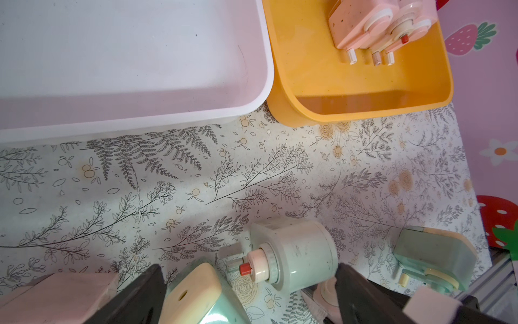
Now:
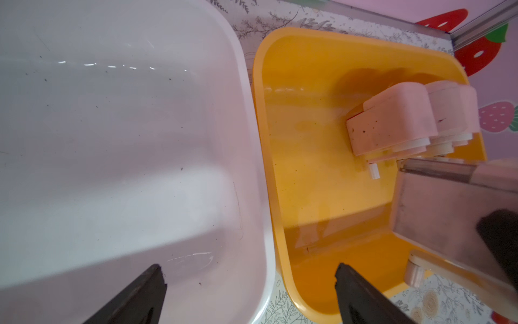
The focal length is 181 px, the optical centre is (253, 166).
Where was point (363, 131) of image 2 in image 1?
[341, 20]
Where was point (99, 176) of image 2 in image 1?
[133, 29]
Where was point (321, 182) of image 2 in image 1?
[309, 65]
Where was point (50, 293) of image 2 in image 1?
[104, 106]
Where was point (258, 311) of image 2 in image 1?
[262, 92]
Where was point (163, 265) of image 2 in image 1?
[186, 103]
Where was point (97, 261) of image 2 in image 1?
[137, 90]
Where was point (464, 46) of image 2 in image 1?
out of view
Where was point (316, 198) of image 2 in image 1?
[305, 77]
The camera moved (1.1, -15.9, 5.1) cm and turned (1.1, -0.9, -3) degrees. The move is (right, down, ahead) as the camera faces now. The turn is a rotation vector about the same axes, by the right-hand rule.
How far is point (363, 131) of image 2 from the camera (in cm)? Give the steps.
Match in image 1: (341, 20)
Lens distortion: small, but non-square pixels can throw off triangulation
Depth by eye ≈ 23.7 cm
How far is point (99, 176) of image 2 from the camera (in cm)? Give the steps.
Match in image 1: (133, 29)
Lens distortion: small, but non-square pixels can throw off triangulation
Depth by eye ≈ 16.3 cm
